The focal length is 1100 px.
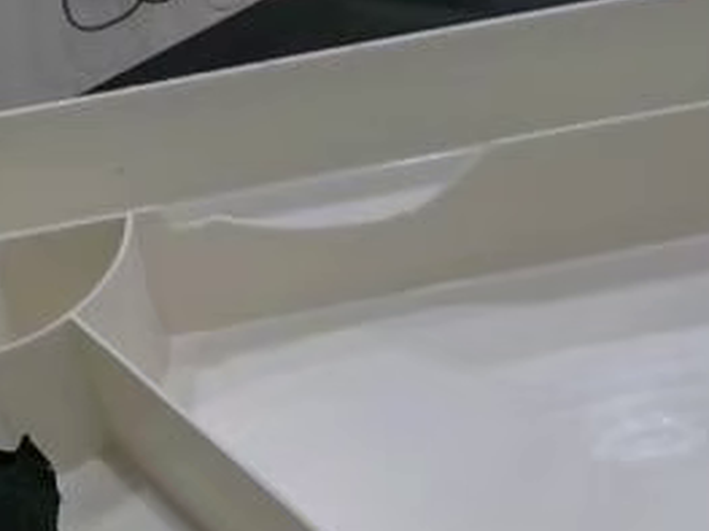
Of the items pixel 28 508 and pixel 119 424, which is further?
pixel 119 424

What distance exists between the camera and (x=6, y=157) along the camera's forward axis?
0.829 ft

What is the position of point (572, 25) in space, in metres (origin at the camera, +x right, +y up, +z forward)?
(0.048, 0.052, 0.246)

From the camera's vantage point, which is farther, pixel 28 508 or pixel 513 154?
pixel 513 154

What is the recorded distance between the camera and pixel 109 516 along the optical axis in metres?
0.206

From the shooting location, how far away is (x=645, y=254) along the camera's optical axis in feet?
0.783

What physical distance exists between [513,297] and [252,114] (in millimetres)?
72

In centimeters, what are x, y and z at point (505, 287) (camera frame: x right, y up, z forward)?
(3.3, -0.5, 23.9)

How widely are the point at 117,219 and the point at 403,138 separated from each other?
0.225 feet

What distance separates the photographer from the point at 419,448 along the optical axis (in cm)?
20.5

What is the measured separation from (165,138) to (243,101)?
20mm

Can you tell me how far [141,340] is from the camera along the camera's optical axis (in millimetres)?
230

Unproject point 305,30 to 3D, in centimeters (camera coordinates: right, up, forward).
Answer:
(-1.5, 7.3, 35.0)

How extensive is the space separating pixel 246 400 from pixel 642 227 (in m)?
0.093

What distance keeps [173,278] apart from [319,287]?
32mm

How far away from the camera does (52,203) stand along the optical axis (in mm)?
258

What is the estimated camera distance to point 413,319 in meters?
0.236

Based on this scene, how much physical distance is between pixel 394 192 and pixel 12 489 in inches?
6.22

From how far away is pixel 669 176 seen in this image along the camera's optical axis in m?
0.234

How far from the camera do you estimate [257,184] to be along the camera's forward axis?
0.257 m
